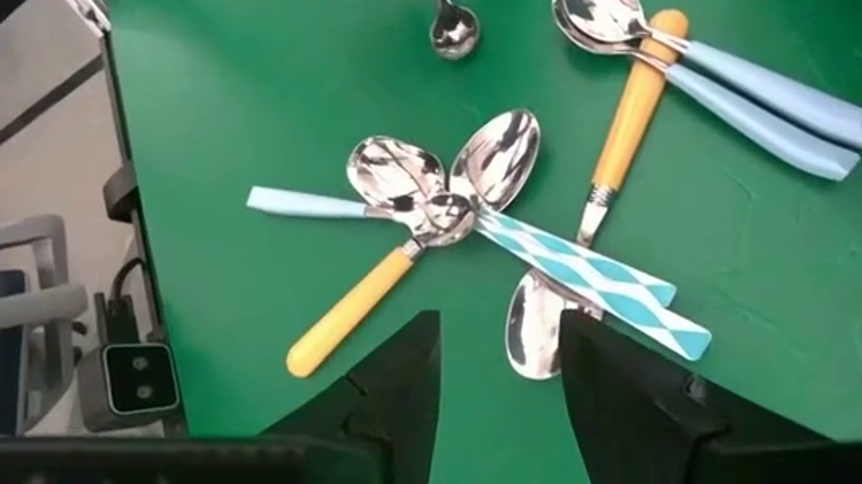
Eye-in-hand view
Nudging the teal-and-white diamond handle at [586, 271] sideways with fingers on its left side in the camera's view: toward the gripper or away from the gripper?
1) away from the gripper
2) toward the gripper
1)
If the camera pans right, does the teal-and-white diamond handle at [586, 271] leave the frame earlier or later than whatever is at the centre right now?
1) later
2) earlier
1)
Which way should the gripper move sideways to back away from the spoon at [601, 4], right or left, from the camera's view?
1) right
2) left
2)
